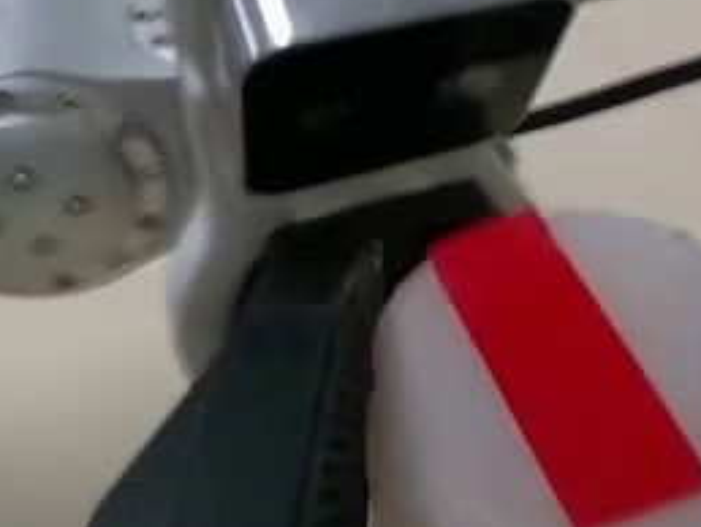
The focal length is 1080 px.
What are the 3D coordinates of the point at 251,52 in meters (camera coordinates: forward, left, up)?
(0.114, 0.010, 0.022)

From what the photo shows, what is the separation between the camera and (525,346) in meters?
0.09

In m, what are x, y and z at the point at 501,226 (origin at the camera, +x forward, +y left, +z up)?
(0.099, -0.014, 0.003)

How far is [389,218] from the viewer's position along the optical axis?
163 mm

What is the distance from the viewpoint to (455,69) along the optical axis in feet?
0.42

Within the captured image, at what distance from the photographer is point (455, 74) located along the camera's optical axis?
12.8cm

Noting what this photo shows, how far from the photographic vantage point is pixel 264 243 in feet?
0.54

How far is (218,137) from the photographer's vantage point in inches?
5.50

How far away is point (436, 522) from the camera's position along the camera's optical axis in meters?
0.08

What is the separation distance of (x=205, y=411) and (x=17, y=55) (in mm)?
144

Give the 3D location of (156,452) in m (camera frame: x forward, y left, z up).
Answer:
(0.072, 0.012, -0.012)

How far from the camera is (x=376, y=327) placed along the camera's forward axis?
0.10m

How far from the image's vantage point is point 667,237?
3.79 inches
